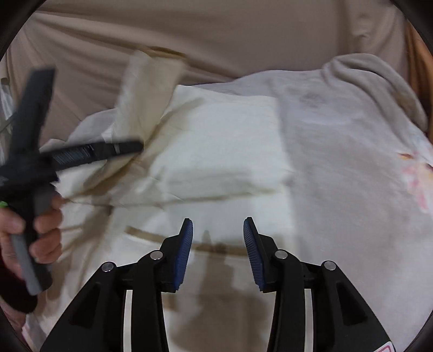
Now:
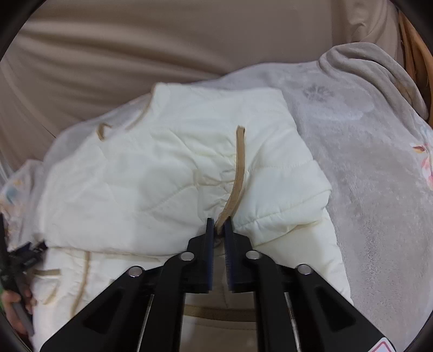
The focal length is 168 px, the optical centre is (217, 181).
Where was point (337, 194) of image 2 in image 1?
[301, 179]
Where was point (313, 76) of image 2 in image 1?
[312, 84]
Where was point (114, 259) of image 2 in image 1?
[130, 211]
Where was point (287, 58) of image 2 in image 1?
[293, 66]
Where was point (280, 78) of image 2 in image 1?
[282, 85]
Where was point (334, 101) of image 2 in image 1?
[324, 107]
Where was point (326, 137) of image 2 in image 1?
[306, 137]
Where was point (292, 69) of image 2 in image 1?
[295, 76]
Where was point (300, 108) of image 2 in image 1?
[291, 112]
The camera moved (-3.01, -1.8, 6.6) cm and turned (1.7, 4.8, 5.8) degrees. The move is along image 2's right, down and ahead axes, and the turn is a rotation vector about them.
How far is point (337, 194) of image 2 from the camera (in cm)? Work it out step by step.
Same point in image 1: (301, 179)
Lens distortion: too large to triangulate
Estimated depth ≈ 13.9 cm
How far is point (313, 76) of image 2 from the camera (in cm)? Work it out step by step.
Same point in image 1: (312, 84)
Lens distortion: too large to triangulate
Estimated depth ≈ 27.3 cm
